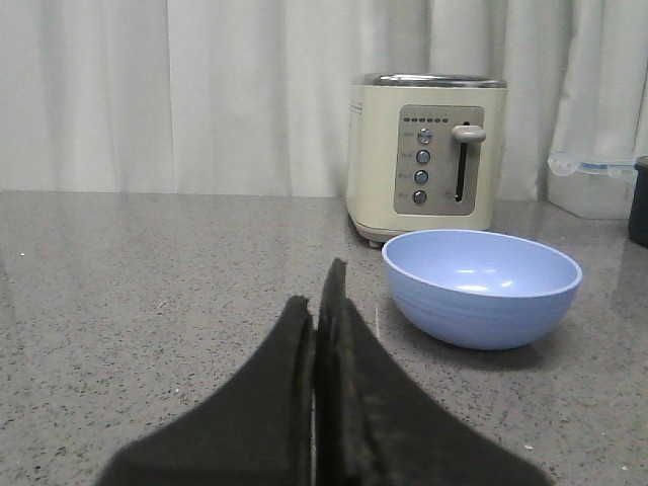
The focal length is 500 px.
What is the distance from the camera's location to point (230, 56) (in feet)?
2.355

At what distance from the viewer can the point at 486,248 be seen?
408mm

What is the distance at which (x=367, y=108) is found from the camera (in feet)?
1.657

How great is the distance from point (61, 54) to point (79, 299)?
1.524ft

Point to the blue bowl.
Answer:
(481,287)

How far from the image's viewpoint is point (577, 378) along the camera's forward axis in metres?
0.308

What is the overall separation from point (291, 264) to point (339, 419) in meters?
0.415

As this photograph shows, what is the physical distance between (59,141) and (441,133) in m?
0.577

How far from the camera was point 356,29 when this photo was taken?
2.345 feet

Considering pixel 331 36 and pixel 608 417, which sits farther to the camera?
pixel 331 36

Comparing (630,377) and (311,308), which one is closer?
(630,377)

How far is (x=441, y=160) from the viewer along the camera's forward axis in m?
0.493

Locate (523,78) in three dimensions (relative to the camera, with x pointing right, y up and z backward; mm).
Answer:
(290, 207, -729)

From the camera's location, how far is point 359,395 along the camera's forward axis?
7.2cm

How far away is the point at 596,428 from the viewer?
263mm

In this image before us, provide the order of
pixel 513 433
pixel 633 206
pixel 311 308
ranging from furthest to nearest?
pixel 633 206
pixel 311 308
pixel 513 433

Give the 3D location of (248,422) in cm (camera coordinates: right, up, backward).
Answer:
(-1.0, -2.5, -6.3)

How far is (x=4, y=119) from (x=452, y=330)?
73.2 centimetres
